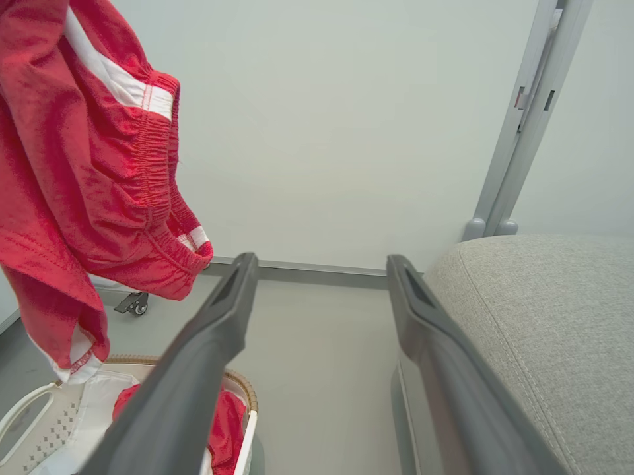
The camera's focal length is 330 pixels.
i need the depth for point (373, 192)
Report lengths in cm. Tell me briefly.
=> 69.3 cm, roughly.
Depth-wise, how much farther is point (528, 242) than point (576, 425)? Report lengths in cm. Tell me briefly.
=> 18.5 cm more distance.
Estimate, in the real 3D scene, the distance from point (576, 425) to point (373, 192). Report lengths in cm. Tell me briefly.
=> Looks like 52.5 cm.
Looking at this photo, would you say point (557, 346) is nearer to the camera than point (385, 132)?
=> Yep
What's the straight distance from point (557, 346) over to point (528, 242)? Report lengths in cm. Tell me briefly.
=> ~17.0 cm
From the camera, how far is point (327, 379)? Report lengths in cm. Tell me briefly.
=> 61.9 cm or so.
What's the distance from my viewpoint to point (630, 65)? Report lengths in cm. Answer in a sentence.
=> That's 53.1 cm.
